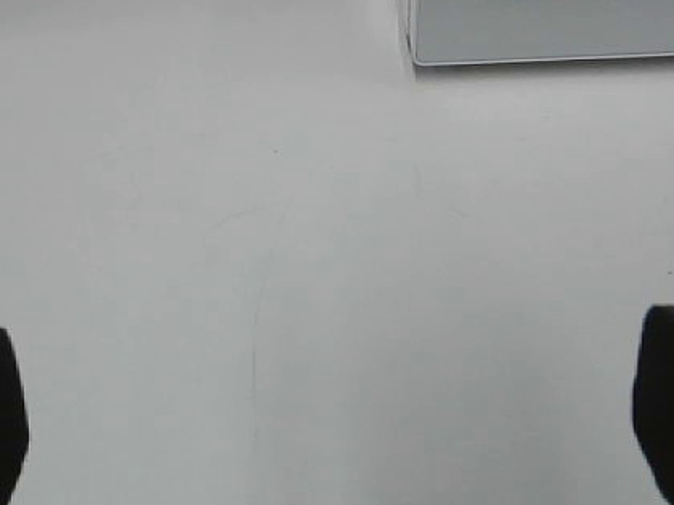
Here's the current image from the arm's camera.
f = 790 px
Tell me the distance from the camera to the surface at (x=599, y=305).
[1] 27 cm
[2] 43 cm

2

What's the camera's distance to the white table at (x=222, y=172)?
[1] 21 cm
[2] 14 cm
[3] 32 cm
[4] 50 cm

4

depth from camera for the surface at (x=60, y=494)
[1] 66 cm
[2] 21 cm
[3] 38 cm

3

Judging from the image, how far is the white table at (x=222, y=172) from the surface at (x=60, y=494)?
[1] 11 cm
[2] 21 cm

2

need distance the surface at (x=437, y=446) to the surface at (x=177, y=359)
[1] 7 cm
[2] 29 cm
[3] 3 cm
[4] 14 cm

4

